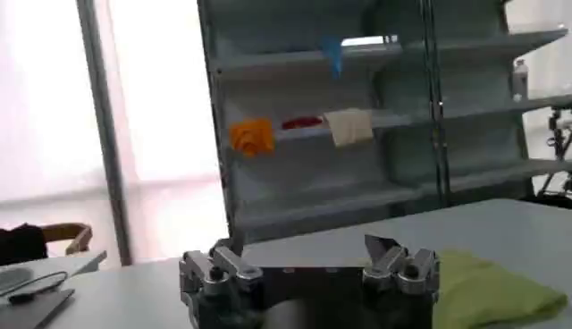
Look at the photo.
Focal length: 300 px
How far away does the surface at (105, 30) sit from the point where this was shot? [m] 1.71
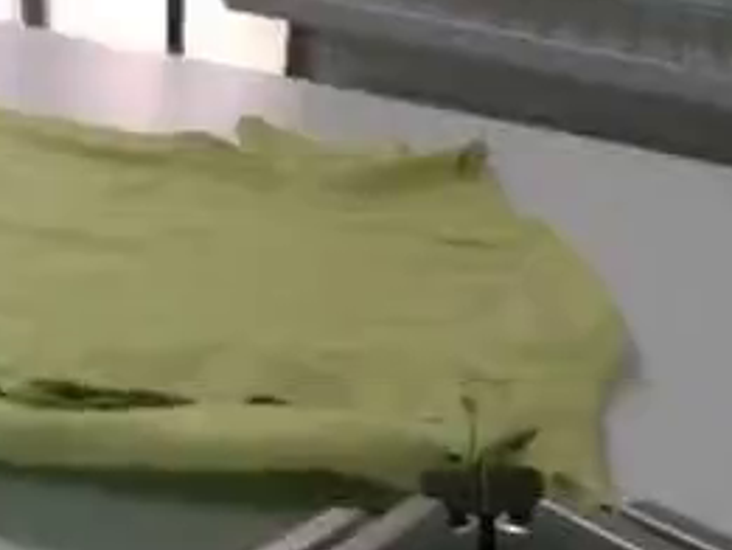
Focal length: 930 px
How far away does the surface at (99, 124) sit from the point where this was shot? [m] 0.57
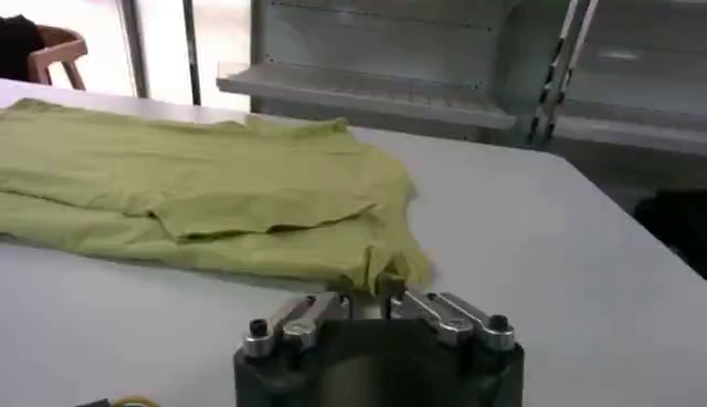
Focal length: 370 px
How far away does the surface at (304, 257) sit from the point where this was shot? [m] 0.26
